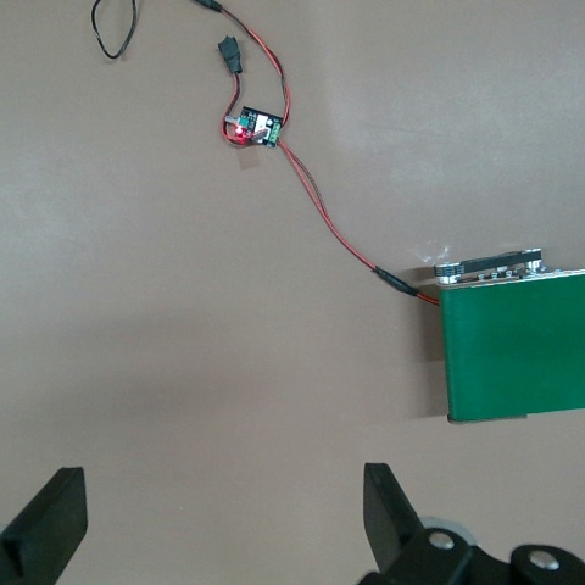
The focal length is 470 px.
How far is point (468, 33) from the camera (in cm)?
52.1
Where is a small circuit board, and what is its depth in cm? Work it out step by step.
Pixel: (257, 127)
Edge pixels: (229, 118), (280, 133)
Size in pixels = √((280 - 229)² + (133 - 118)²) = 53 px
Physical size ≈ 6.1 cm
Distance from the camera = focal length × physical size / size in pixels = 470 × 6.1 / 53 = 54.1 cm
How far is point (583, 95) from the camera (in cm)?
52.2
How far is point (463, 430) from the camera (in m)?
0.59
